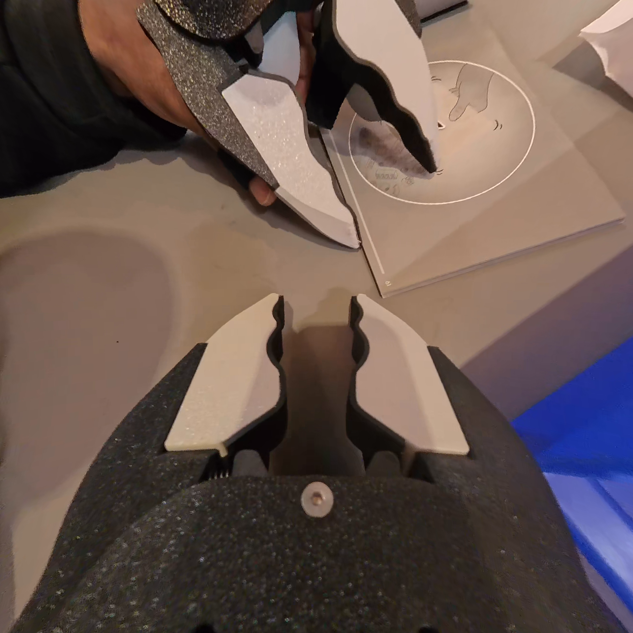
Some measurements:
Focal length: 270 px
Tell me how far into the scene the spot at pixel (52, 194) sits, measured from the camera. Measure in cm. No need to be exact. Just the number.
22
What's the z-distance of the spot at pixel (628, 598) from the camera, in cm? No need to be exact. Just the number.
7
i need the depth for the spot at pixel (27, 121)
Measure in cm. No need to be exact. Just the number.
18
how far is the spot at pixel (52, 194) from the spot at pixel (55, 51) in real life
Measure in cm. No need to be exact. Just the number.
12
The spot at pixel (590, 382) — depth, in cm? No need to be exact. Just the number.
10
